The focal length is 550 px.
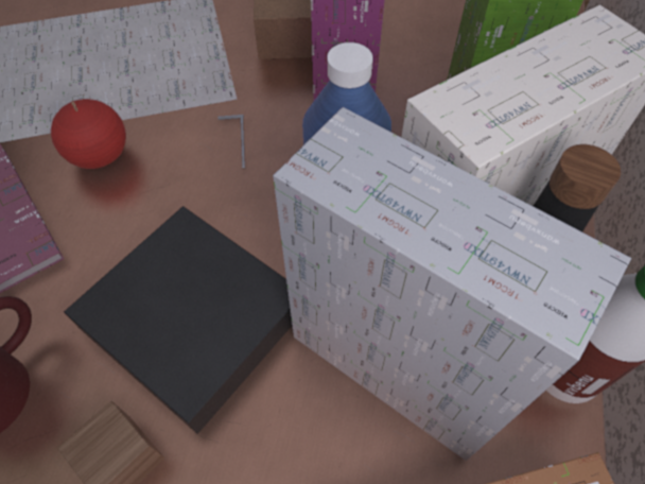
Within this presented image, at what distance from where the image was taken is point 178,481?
41.6 cm

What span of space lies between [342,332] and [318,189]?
14.5cm

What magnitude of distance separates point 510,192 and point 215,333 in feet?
0.820

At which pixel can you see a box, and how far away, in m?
[433,280], 0.262 m

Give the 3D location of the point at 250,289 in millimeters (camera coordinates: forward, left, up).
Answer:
(462, 61, -40)

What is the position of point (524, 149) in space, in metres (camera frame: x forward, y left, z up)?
(0.299, -0.111, 0.051)

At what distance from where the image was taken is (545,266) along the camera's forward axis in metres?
0.257

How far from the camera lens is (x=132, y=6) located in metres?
0.728

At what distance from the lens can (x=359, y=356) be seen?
405 mm

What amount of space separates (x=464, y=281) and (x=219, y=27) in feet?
1.889

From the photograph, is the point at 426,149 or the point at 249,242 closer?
the point at 426,149

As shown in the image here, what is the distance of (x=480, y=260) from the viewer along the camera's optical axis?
10.19 inches

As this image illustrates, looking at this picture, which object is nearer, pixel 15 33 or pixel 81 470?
pixel 81 470

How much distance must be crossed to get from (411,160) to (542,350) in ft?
0.379

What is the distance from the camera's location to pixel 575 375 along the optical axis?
40.6 centimetres

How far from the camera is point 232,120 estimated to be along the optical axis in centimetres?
61.6

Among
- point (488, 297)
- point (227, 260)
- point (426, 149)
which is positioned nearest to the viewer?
point (488, 297)

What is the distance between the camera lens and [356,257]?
294 millimetres

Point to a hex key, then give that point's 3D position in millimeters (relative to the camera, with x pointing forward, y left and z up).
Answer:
[242,135], at (599, 88, 117)
